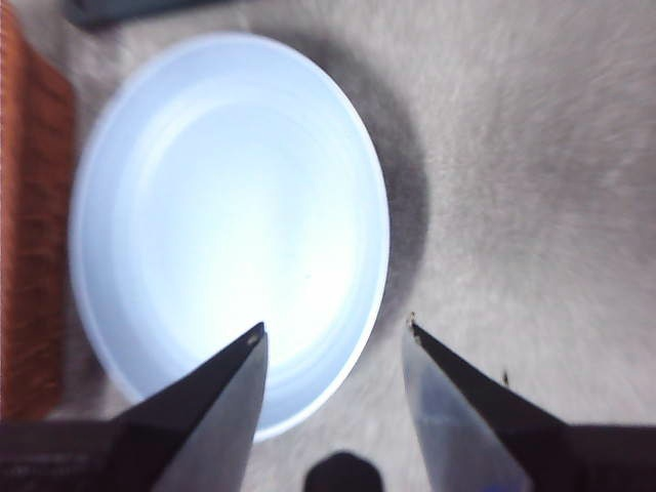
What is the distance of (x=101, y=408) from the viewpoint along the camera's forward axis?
29.6 cm

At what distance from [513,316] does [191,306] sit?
17.9 cm

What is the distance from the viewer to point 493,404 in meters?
0.09

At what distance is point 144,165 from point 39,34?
173mm

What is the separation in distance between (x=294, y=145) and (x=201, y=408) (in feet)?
0.59

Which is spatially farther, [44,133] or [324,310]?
[44,133]

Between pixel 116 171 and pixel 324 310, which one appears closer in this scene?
pixel 324 310

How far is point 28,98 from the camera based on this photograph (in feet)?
0.87

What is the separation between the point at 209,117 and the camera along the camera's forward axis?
10.71 inches

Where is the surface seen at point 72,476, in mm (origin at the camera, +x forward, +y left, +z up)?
(53, 30, -27)

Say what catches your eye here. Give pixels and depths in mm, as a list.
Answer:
- bare blue plate [220,219]: 267 mm

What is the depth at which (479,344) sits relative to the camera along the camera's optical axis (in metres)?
0.20

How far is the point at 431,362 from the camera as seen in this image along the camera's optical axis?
105 millimetres

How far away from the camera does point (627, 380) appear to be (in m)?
0.18

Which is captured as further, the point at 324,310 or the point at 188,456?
the point at 324,310

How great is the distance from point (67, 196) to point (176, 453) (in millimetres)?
285

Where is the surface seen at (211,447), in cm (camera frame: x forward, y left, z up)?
(8.7, 2.3, -3.8)

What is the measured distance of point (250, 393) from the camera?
0.11m
